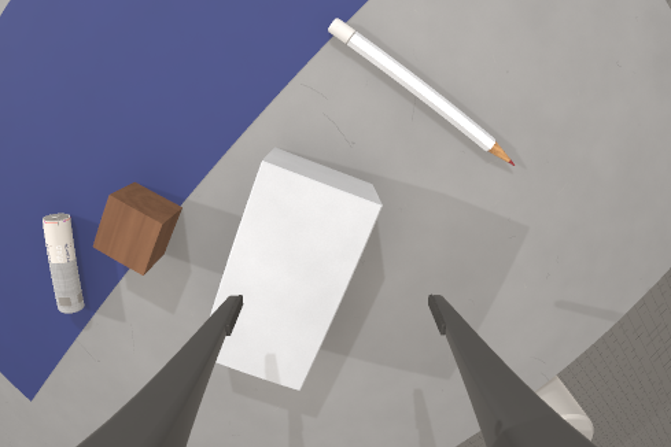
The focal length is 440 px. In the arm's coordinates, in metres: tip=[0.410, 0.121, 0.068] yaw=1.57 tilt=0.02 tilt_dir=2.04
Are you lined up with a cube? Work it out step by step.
Cube: at (136, 226)
Spot straight below the gripper: (334, 260)
Offset right in the image ≈ -0.114 m
Offset up in the image ≈ 0.012 m
Image right, in the arm's axes = (cos(yaw), sin(yaw)) = (cos(1.57), sin(1.57)) = (0.001, 1.000)
Image up, in the arm's axes = (-sin(yaw), cos(yaw)) = (-1.000, 0.001)
Move = offset right × image right + offset up × image up = -0.114 × (0.001, 1.000) + 0.012 × (-1.000, 0.001) = (-0.012, -0.114) m
Goal = tip + move = (0.410, 0.121) + (-0.012, -0.114) = (0.398, 0.007) m
Length of the move = √((-0.012)² + (-0.114)²) = 0.115 m
Lined up (within 0.02 m)? 0.115 ≥ 0.02, so no
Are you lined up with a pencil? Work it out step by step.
Pencil: at (416, 87)
Spot straight below the gripper: (334, 260)
Offset right in the image ≈ 0.050 m
Offset up in the image ≈ 0.089 m
Image right, in the arm's axes = (cos(yaw), sin(yaw)) = (cos(1.57), sin(1.57)) = (0.001, 1.000)
Image up, in the arm's axes = (-sin(yaw), cos(yaw)) = (-1.000, 0.001)
Move = offset right × image right + offset up × image up = 0.050 × (0.001, 1.000) + 0.089 × (-1.000, 0.001) = (-0.089, 0.050) m
Goal = tip + move = (0.410, 0.121) + (-0.089, 0.050) = (0.321, 0.171) m
Length of the move = √((-0.089)² + 0.050²) = 0.102 m
Lined up (within 0.02 m)? 0.102 ≥ 0.02, so no
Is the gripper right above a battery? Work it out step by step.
Battery: at (63, 262)
Spot straight below the gripper: (334, 260)
Offset right in the image ≈ -0.186 m
Offset up in the image ≈ -0.023 m
Image right, in the arm's axes = (cos(yaw), sin(yaw)) = (cos(1.57), sin(1.57)) = (0.001, 1.000)
Image up, in the arm's axes = (-sin(yaw), cos(yaw)) = (-1.000, 0.001)
Move = offset right × image right + offset up × image up = -0.186 × (0.001, 1.000) + (-0.023) × (-1.000, 0.001) = (0.023, -0.186) m
Goal = tip + move = (0.410, 0.121) + (0.023, -0.186) = (0.433, -0.065) m
Length of the move = √(0.023² + (-0.186)²) = 0.187 m
Lined up (within 0.02 m)? 0.187 ≥ 0.02, so no
